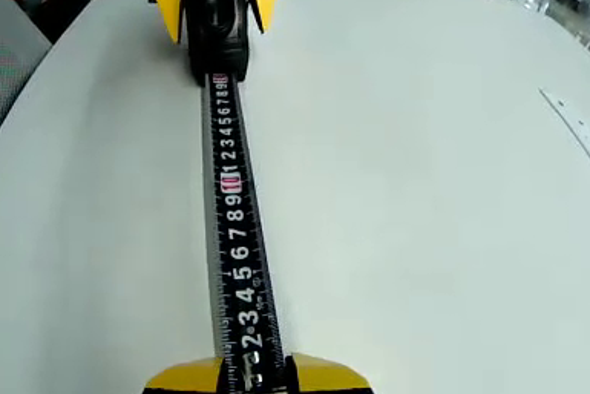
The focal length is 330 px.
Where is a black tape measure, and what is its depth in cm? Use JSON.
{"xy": [249, 339], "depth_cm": 11.9}
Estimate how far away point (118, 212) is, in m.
0.175
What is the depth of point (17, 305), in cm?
14.1
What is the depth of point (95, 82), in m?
0.254
